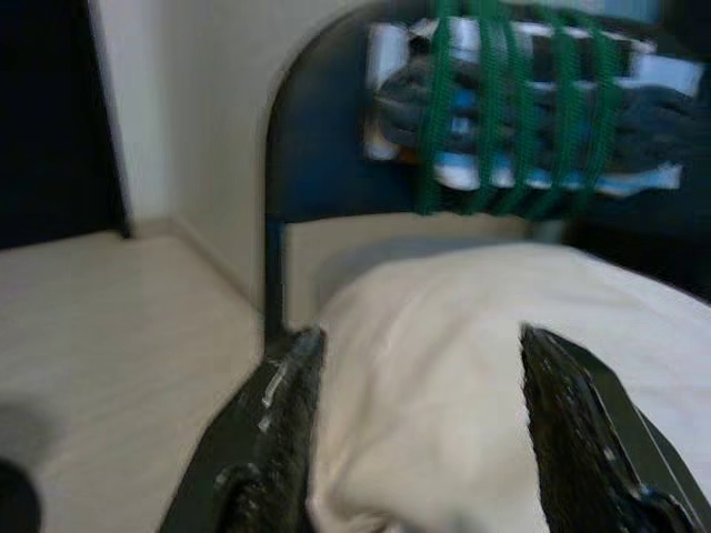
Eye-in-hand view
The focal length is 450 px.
[request] Of the spot at pixel column 589, row 465 and the chair at column 334, row 156, is the latter farther from the camera?
[reply] yep
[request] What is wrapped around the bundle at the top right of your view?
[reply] Green cord
[request] Estimate the extra distance from the camera to the spot at pixel column 593, row 162 compared with the spot at pixel column 234, row 452. Measure in inches. No need to be exact. Answer in a sentence.
[reply] The distance from the camera to the spot at pixel column 593, row 162 minus the distance to the spot at pixel column 234, row 452 comes out to 11 inches.
[request] What's the distance between the chair at column 334, row 156 and the spot at pixel column 677, row 291? Measure in inches. No need to be exact. Answer in a sentence.
[reply] The straight-line distance between the chair at column 334, row 156 and the spot at pixel column 677, row 291 is 11 inches.
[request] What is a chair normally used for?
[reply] It is normally used for sitting on.
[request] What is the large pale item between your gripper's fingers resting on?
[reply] The seat of the chair
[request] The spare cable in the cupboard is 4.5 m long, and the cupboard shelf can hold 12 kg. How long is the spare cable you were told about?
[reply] The spare cable is 4.5 m long.
